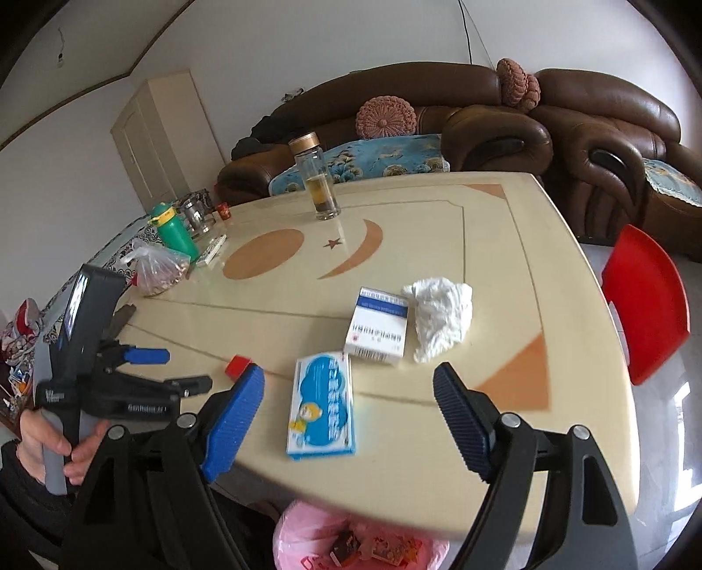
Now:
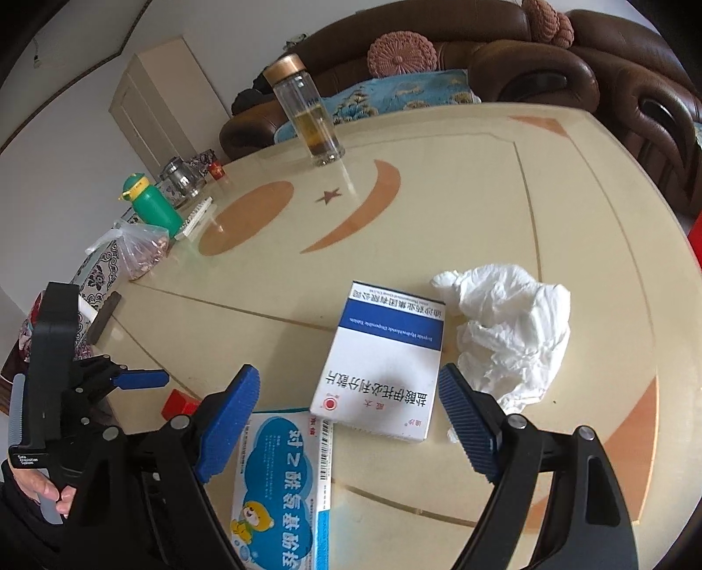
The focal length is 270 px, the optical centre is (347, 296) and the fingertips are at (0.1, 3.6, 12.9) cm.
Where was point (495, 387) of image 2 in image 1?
[434, 329]
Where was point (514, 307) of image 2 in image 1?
[440, 293]
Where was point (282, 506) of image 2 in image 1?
[327, 401]
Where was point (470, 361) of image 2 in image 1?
[421, 320]
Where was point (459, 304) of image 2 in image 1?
[415, 297]
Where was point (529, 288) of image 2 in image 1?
[448, 285]
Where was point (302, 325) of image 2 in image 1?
[326, 317]
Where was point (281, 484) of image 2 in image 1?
[325, 389]
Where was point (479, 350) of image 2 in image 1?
[425, 314]
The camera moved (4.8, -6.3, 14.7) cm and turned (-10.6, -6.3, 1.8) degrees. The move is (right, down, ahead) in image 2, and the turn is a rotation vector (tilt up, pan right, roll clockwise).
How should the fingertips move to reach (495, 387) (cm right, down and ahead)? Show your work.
Match in image 1: (434, 329)
Lens distortion: too large to triangulate
Depth by eye ≈ 11.2 cm
Right of the camera ≈ 7.2 cm
Down from the camera ≈ 4.4 cm
Offset = (right, down, depth) - fingertips = (7.2, 4.4, 11.2) - (0.1, 3.6, 12.9) = (7.1, 0.8, -1.7) cm
Is that point where the fingertips would close? no
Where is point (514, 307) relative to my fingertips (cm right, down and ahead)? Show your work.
Match in image 1: (440, 293)
Lens distortion: large, but it mostly cancels out here
Without the rotation = (440, 293) rotated by (10.6, 6.3, -1.8) degrees = (476, 237)
Parallax in y = 237 - 307 = -70 px
Pixels from centre = 237 - 296 = -59 px
Depth = (focal length · move down - pixels from centre · move ahead) / parallax = (270 · (-6.3) - (-59) · 14.7) / (-70) = (-1701 - (-867.3)) / (-70) = -833.7 / (-70) = 11.9 cm
Right of the camera ≈ 8.5 cm
Down from the camera ≈ 0.6 cm
Offset = (right, down, depth) - fingertips = (8.5, 0.6, 11.9) - (0.1, 3.6, 12.9) = (8.4, -3.0, -1.0) cm
Is that point where the fingertips would close? no
